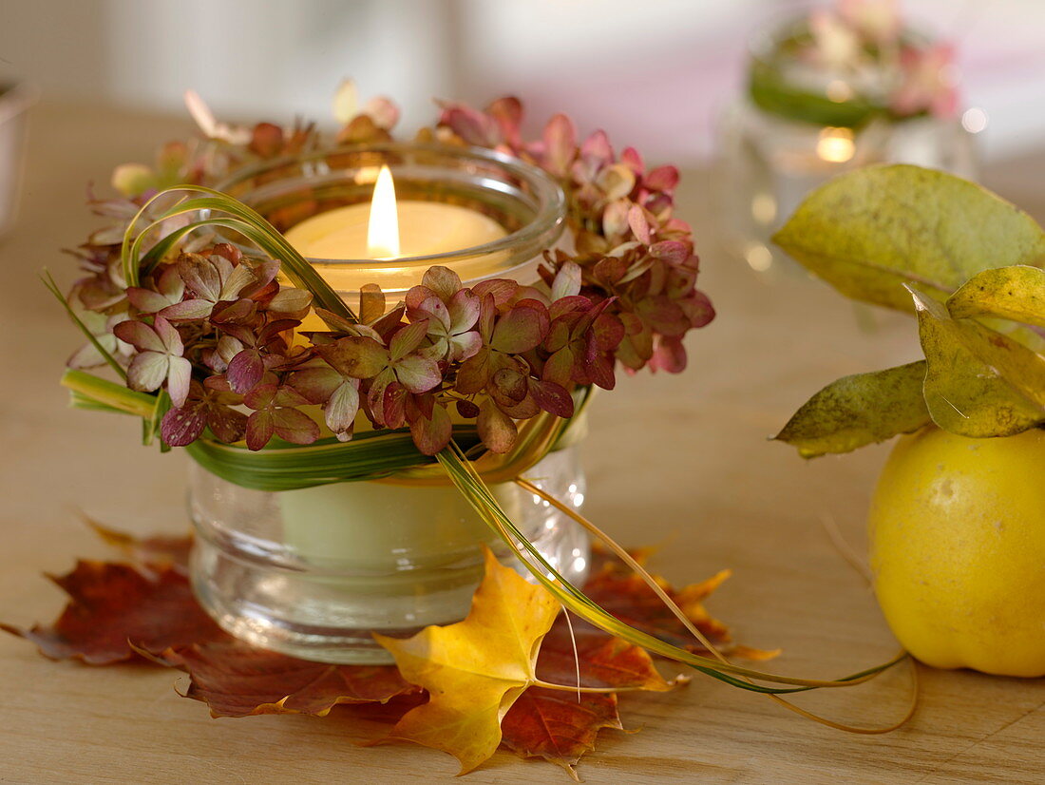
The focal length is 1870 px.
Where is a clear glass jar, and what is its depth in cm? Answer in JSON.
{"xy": [382, 526], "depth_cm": 45.0}
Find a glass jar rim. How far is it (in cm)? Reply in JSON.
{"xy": [503, 160], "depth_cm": 48.4}
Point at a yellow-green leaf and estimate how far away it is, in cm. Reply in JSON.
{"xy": [474, 665], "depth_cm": 43.8}
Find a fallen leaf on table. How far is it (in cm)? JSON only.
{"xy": [280, 681], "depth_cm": 45.7}
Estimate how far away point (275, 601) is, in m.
0.470
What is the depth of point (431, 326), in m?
0.407
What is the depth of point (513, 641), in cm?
43.7
